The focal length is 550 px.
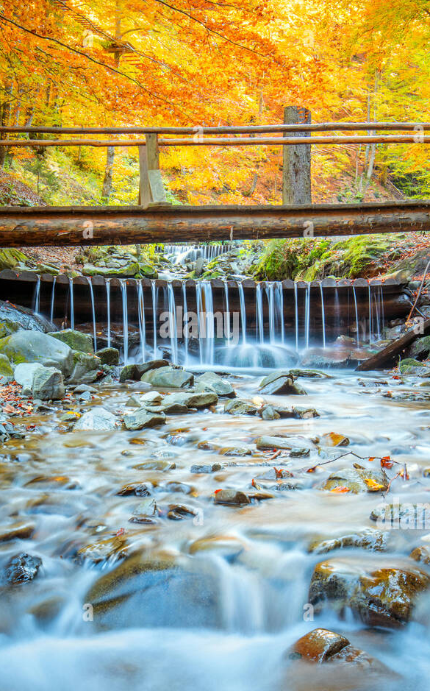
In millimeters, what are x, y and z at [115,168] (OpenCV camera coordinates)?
(-3726, -6570, 20374)

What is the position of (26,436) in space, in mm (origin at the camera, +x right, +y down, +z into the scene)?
(-1817, 871, 5172)

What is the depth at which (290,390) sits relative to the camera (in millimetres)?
7868

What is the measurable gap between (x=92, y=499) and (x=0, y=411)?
242cm

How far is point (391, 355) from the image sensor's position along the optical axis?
976 cm

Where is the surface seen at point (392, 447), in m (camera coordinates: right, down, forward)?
(1.57, 0.91, 4.88)

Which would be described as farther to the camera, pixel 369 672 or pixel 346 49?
pixel 346 49

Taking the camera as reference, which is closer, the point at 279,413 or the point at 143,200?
the point at 279,413

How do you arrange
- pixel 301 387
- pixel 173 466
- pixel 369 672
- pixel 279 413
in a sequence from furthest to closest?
pixel 301 387 → pixel 279 413 → pixel 173 466 → pixel 369 672

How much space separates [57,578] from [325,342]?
29.6 ft

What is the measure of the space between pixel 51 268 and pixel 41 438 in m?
7.55

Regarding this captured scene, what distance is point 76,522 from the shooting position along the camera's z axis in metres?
3.41

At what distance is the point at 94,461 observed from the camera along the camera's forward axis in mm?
4579

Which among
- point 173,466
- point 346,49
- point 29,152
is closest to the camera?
point 173,466

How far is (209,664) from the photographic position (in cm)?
241

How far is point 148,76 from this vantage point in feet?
26.9

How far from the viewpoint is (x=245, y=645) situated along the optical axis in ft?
8.30

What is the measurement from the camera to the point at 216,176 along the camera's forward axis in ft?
45.2

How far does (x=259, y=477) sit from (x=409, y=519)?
1209mm

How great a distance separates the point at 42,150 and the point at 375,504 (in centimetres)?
1780

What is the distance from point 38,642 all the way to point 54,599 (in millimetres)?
213

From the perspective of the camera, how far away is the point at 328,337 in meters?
11.3
